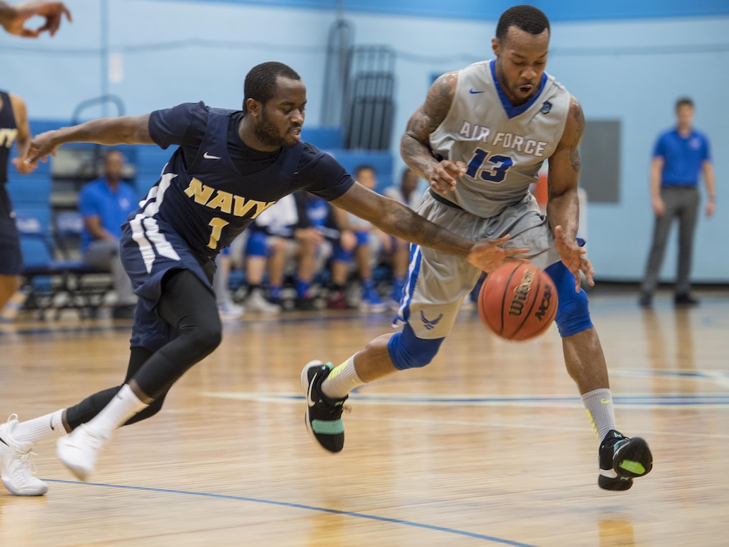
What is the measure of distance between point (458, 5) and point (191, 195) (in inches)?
1012

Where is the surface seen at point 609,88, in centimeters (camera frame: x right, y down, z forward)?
(354, -268, 3185)

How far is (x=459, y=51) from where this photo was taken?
1300 inches

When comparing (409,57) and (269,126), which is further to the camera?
(409,57)

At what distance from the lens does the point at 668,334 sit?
1935cm

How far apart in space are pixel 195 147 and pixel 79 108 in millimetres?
18061

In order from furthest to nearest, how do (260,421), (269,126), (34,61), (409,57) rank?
(409,57)
(34,61)
(260,421)
(269,126)

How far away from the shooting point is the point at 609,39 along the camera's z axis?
31909 mm

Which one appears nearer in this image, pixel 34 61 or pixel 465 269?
pixel 465 269

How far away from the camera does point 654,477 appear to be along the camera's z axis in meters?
8.27

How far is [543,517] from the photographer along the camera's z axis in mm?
7032

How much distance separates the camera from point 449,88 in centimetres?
834

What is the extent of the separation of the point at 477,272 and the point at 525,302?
3.37 ft

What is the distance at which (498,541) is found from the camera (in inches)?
250

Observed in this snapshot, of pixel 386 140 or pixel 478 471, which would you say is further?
pixel 386 140

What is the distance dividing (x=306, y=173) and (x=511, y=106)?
88cm

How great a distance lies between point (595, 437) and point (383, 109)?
20428 millimetres

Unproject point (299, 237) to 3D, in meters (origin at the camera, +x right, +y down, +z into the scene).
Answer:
(-0.69, -0.38, 23.37)

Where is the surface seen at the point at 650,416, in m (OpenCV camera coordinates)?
(1.44, 0.72, 11.06)

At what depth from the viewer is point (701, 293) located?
29691 mm

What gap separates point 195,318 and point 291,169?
88cm

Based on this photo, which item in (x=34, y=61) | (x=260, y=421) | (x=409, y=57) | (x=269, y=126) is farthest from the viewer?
(x=409, y=57)

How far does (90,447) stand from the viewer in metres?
6.91
